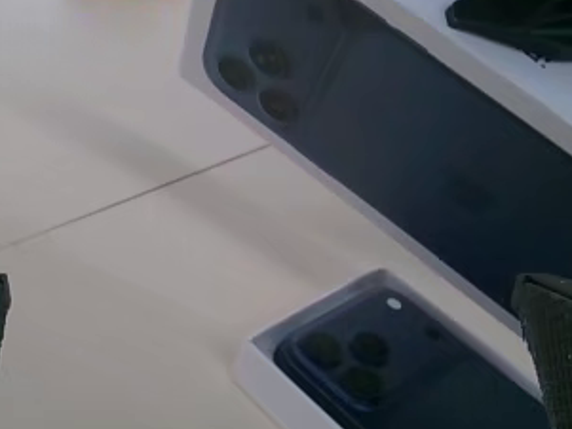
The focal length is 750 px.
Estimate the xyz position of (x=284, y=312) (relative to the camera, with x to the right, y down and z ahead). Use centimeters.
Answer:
(-0.1, 3.9, 29.8)

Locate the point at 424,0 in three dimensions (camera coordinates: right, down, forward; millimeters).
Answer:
(33, -52, 190)

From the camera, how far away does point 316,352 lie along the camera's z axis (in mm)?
276

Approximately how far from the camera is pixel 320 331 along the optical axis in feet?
0.94

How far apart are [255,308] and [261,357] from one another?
0.03 meters

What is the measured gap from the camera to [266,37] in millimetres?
216

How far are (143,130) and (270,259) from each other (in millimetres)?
103

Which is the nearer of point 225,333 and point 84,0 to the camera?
point 225,333

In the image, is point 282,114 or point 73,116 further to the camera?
point 73,116

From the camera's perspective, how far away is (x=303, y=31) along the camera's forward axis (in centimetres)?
20.8

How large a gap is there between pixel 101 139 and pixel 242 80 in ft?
0.47

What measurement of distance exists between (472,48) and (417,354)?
143 mm

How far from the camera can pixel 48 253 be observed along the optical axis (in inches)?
11.14

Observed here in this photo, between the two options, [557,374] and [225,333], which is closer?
[557,374]

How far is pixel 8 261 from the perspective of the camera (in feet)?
0.90

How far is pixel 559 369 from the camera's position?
0.10 m

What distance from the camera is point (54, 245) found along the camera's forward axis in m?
0.29

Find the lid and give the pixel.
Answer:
(451, 162)
